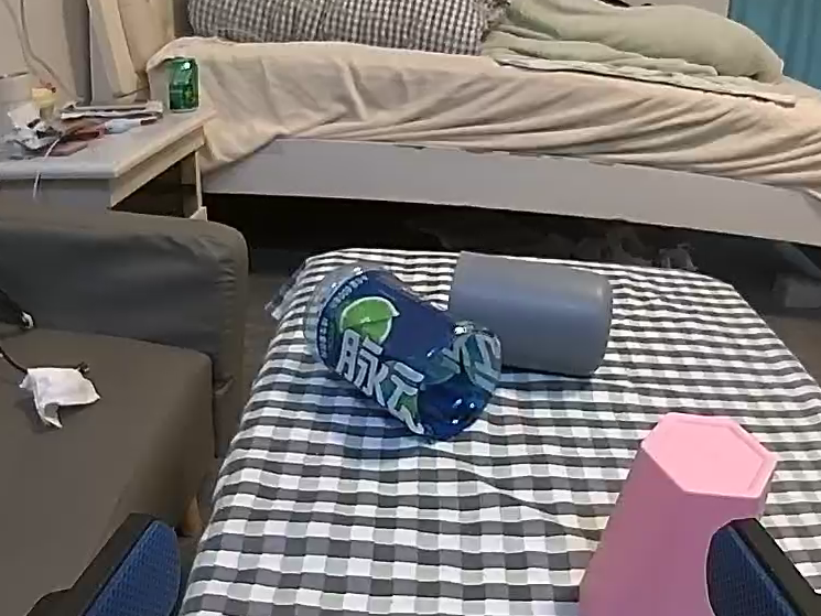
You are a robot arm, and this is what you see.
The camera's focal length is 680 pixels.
### Taking min over x of the image's centre point and the pink hexagonal cup at [695, 476], which would be picked, the object or the centre?
the centre

### One person says the grey cylinder at [549, 312] is left of the blue bottle at [425, 367] in the camera view; another says right. Which word did the mistaken person use: right or left?
left

### If the arm must grab whichever item is horizontally nearer the left edge of the image, which does it take, the blue bottle at [425, 367] or the grey cylinder at [549, 312]?
the blue bottle

### Suppose the image is mirrored so that its top and bottom trade places. Is the pink hexagonal cup at [695, 476] then on the right or left side?
right

